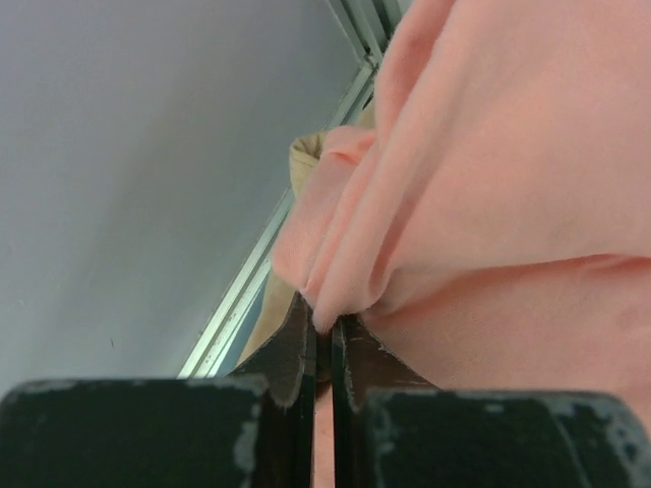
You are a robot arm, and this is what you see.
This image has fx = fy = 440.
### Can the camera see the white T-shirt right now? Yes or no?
no

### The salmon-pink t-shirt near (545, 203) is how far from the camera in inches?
5.5

